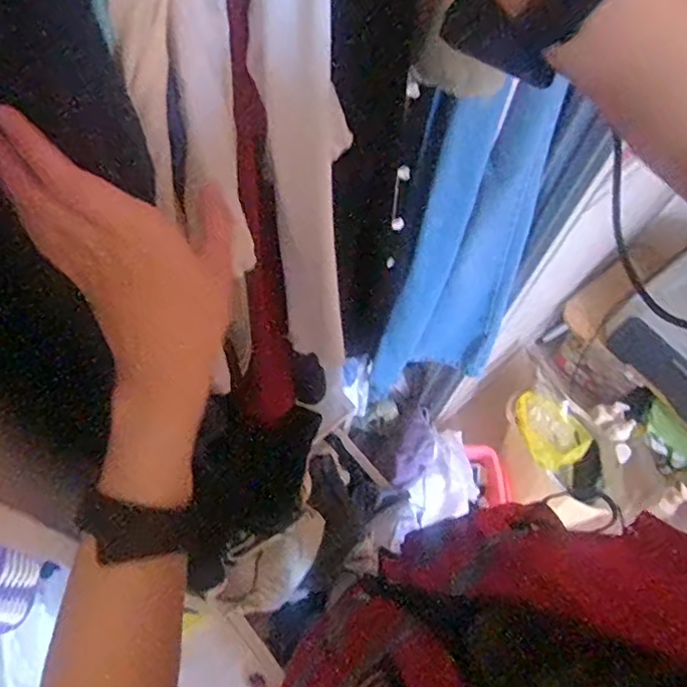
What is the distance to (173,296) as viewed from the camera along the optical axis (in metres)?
0.309

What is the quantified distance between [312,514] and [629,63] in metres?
0.855

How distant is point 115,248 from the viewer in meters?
0.294

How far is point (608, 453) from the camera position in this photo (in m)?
1.397

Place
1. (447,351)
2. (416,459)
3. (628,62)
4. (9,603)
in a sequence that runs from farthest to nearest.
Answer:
(416,459), (447,351), (9,603), (628,62)

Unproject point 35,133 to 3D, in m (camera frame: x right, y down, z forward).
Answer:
(-0.144, -0.098, 0.266)

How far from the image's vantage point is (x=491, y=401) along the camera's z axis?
1.658 meters

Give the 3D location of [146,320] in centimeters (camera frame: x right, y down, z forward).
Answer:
(-10.6, -1.2, 30.8)

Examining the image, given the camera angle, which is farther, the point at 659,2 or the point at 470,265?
the point at 470,265

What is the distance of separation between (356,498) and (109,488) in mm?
797

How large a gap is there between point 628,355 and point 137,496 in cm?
134.9

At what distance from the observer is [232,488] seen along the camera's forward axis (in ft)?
3.152

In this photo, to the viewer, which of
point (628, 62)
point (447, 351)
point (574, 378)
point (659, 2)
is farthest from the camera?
point (574, 378)

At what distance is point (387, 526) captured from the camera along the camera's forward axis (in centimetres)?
103.3

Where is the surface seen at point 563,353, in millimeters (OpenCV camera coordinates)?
(626, 27, 1619)

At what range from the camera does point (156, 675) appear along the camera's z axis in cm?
30.2

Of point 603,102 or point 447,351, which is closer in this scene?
point 603,102

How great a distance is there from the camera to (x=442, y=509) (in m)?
1.292

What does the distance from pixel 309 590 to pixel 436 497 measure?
41.0 centimetres

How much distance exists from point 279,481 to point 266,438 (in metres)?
0.078

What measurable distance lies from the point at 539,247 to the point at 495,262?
0.065 m

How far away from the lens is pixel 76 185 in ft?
0.911
